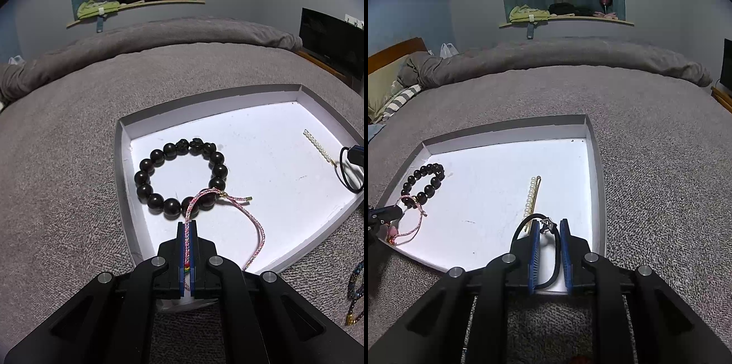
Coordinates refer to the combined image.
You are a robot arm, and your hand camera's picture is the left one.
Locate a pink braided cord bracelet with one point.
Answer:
[262,236]

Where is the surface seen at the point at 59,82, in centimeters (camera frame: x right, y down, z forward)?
(-44.3, -35.9, 42.7)

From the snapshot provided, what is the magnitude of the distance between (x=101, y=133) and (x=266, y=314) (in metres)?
0.249

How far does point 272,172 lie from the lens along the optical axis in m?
0.155

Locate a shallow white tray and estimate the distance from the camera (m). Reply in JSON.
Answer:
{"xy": [257, 157], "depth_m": 0.167}

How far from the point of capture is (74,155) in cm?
19.4

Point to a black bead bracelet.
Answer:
(157, 156)

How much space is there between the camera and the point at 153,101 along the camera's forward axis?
251 millimetres

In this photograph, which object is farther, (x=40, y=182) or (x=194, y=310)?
(x=40, y=182)

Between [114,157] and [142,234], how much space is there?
0.068 metres

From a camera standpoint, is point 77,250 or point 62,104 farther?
point 62,104

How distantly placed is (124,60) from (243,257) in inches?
24.10

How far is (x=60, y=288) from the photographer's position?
0.331ft

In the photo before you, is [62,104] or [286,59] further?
[286,59]

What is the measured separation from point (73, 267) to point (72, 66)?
703mm

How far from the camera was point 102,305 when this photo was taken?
4.5 centimetres

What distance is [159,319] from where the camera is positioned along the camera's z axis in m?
0.088

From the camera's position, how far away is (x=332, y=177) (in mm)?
143

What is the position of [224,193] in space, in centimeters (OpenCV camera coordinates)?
(3.3, 0.9, 13.4)

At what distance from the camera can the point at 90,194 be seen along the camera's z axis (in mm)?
158
